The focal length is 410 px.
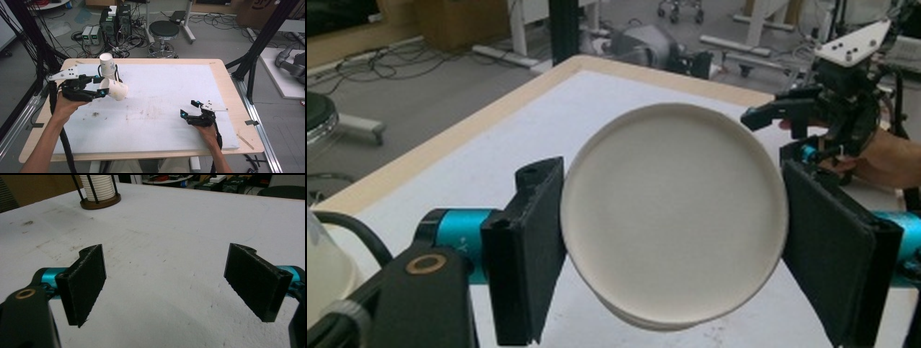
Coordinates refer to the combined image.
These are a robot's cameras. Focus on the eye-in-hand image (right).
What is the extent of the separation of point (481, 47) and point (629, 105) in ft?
6.88

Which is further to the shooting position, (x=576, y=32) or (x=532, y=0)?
(x=532, y=0)

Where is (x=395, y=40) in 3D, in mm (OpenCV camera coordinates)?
(-1325, -814, 2538)

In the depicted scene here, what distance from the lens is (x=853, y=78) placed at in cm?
37.3

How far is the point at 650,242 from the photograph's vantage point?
83 mm

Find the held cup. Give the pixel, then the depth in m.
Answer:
(674, 216), 0.084 m

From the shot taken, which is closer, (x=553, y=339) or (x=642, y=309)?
(x=642, y=309)

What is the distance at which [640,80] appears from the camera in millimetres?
724

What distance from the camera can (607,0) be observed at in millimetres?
3604

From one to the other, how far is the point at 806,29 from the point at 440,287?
3.56 m

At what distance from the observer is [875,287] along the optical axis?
6.5 centimetres

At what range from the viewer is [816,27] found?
3049mm

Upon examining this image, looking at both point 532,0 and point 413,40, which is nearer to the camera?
point 532,0

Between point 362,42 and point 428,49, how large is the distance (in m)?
0.34

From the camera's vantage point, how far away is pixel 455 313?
0.06 metres

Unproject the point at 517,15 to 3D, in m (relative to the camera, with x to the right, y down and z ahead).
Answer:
(-0.504, -0.837, 2.185)

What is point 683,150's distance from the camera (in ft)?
0.28

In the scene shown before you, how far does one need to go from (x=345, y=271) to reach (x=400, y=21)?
2.77m
